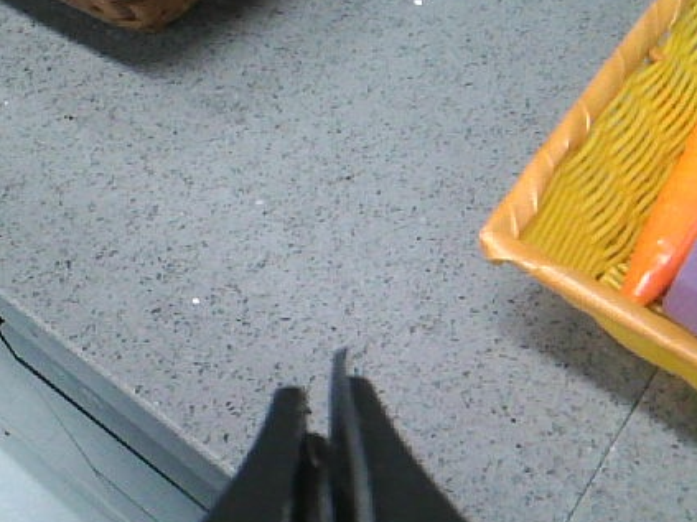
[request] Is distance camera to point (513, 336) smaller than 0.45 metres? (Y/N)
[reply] Y.
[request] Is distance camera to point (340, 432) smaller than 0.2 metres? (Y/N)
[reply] Y.
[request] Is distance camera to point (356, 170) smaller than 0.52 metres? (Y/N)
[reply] Y.
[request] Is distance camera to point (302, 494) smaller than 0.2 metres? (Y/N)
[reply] Y.
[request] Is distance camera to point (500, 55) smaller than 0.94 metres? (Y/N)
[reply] Y.
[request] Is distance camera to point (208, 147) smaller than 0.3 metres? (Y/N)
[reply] N.
